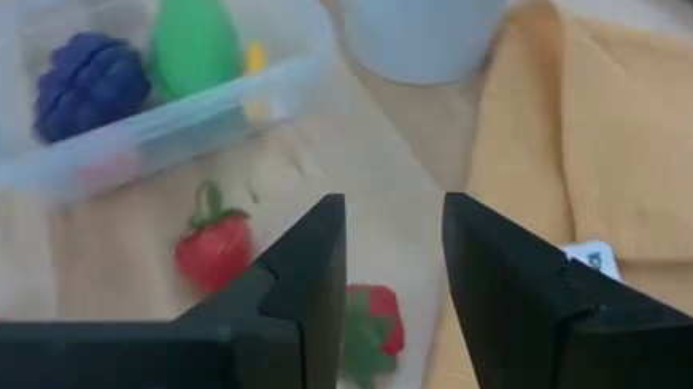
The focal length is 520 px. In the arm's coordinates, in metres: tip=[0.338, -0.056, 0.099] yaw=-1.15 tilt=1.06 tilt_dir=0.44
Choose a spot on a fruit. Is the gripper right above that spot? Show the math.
Fruit: at (96, 86)
Spot straight below the gripper: (383, 348)
Error right in the image: about -0.135 m
Error up in the image: about 0.116 m
Image right, in the arm's axes = (cos(yaw), sin(yaw)) = (cos(-1.15), sin(-1.15)) = (0.408, -0.913)
Image up, in the arm's axes = (-sin(yaw), cos(yaw)) = (0.913, 0.408)
Move = error right * image right + error up * image up = -0.135 * (0.408, -0.913) + 0.116 * (0.913, 0.408) = (0.051, 0.171) m
New position = tip + move = (0.338, -0.056) + (0.051, 0.171) = (0.389, 0.115) m
Distance to move = sqrt(0.051^2 + 0.171^2) = 0.178 m
Lined up (within 0.02 m)? 0.178 >= 0.02, so no
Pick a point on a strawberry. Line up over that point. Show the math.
Strawberry: at (215, 245)
Spot straight below the gripper: (383, 348)
Error right in the image: about -0.066 m
Error up in the image: about 0.038 m
Image right, in the arm's axes = (cos(yaw), sin(yaw)) = (cos(-1.15), sin(-1.15)) = (0.408, -0.913)
Image up, in the arm's axes = (-sin(yaw), cos(yaw)) = (0.913, 0.408)
Move = error right * image right + error up * image up = -0.066 * (0.408, -0.913) + 0.038 * (0.913, 0.408) = (0.008, 0.076) m
New position = tip + move = (0.338, -0.056) + (0.008, 0.076) = (0.346, 0.020) m
Distance to move = sqrt(0.008^2 + 0.076^2) = 0.076 m
Lined up to begin with (within 0.02 m)? 0.076 >= 0.02, so no
